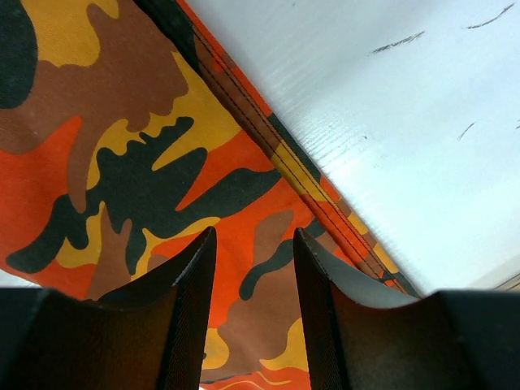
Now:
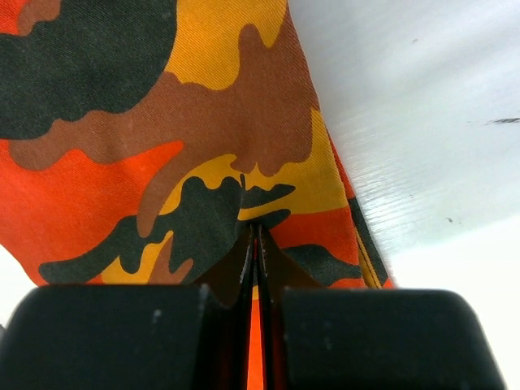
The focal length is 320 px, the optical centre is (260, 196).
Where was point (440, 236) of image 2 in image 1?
[361, 152]
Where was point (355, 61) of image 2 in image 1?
[253, 31]
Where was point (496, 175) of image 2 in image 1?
[386, 92]
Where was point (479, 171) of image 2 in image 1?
[374, 92]
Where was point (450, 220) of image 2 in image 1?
[366, 137]
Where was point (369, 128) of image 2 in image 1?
[280, 82]
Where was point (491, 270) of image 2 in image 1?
[406, 167]
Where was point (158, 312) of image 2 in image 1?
on the gripper
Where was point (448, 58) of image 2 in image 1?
[323, 11]
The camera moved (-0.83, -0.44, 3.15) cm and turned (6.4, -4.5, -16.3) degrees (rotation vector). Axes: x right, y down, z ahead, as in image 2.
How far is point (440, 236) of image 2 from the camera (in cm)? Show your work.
In image 1: (361, 152)
Lens distortion: small
With the camera's turn undone = (361, 152) rotated by (-6.4, 4.5, 16.3) degrees = (392, 221)
Parallax in x = 392 − 440 = -48 px
Pixels from centre = 392 − 260 = 132 px
Depth = (focal length × move right − pixels from centre × move ahead) ÷ parallax = (320 × (-0.83) − 132 × 3.15) ÷ (-48) = (-265.6 − 415.8) ÷ (-48) = -681.4 ÷ (-48) = 14.2 cm
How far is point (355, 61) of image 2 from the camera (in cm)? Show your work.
In image 1: (253, 31)
Lens distortion: small
With the camera's turn undone = (253, 31) rotated by (-6.4, 4.5, 16.3) degrees = (317, 80)
Parallax in x = 317 − 355 = -38 px
Pixels from centre = 317 − 260 = 57 px
Depth = (focal length × move right − pixels from centre × move ahead) ÷ parallax = (320 × (-0.83) − 57 × 3.15) ÷ (-38) = (-265.6 − 179.55) ÷ (-38) = -445.15 ÷ (-38) = 11.7 cm
